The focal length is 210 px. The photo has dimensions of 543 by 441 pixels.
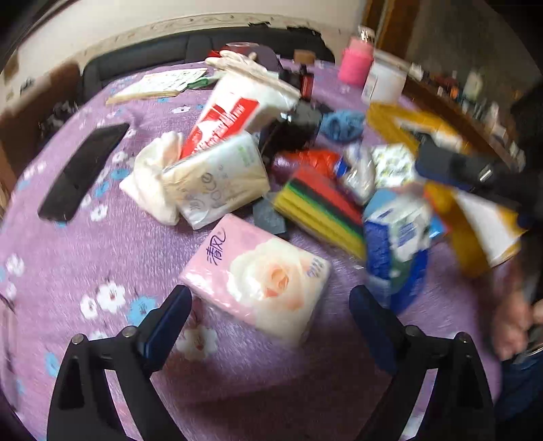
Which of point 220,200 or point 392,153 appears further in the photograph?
point 392,153

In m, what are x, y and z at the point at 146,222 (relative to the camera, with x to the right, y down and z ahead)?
(-0.101, -0.005, 0.148)

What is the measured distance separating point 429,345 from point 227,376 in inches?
4.12

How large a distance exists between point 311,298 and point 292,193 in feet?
0.213

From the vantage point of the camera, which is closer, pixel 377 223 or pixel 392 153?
pixel 377 223

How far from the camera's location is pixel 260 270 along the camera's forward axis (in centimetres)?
11.1

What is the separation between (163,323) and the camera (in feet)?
0.248

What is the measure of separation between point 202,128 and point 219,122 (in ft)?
0.052

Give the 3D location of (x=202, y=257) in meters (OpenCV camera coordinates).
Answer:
(-0.039, 0.017, 0.114)

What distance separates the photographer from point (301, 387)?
97mm

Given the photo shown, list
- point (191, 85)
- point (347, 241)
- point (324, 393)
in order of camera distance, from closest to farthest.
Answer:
point (324, 393)
point (347, 241)
point (191, 85)

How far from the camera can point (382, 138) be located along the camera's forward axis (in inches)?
10.76

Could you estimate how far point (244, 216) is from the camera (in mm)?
159

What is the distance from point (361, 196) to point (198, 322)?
13.3 centimetres

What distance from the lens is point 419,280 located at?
112 millimetres

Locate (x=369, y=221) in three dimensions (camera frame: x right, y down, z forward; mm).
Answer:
(53, -4, 105)

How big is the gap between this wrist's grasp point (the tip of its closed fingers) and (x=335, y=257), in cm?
5.5

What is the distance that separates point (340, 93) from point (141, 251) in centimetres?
47.5

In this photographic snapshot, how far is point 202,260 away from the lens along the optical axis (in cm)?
11.4

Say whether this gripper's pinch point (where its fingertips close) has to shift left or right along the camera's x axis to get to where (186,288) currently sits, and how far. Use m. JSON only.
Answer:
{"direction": "left", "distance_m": 0.046}

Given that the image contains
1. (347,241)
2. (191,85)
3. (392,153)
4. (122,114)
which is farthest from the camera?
(191,85)

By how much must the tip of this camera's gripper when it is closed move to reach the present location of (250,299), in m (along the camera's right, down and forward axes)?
(-0.010, 0.002, -0.026)

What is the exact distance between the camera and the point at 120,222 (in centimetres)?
14.4

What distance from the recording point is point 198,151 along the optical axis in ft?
0.408

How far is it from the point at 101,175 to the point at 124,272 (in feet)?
0.425

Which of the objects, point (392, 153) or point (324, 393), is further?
point (392, 153)

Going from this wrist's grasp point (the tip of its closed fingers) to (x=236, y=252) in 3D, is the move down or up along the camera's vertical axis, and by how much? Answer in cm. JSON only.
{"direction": "up", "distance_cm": 2.1}
